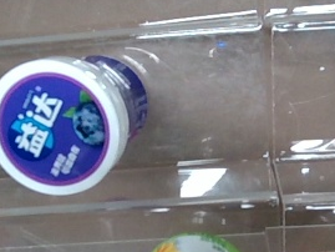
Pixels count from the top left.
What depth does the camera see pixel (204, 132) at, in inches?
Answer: 14.0 in.
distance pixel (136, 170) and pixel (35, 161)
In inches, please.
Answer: 6.6 in.
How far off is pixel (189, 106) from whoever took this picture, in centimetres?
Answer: 35.5 cm.
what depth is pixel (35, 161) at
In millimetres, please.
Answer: 203 mm.
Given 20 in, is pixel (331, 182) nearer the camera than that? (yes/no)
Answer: Yes.
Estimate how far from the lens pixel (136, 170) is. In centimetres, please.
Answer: 36.6 cm.
